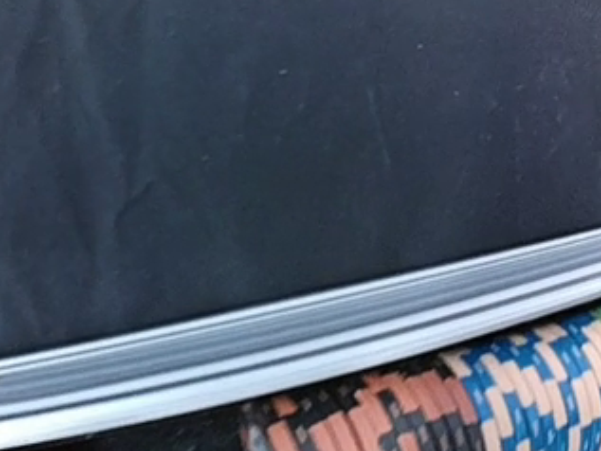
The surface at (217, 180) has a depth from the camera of 13.0 cm.
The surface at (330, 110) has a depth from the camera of 13.4 cm.
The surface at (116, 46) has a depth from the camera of 11.8 cm.
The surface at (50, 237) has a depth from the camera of 12.2 cm.
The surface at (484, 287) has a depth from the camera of 13.5 cm.
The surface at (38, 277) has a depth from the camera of 12.3 cm.
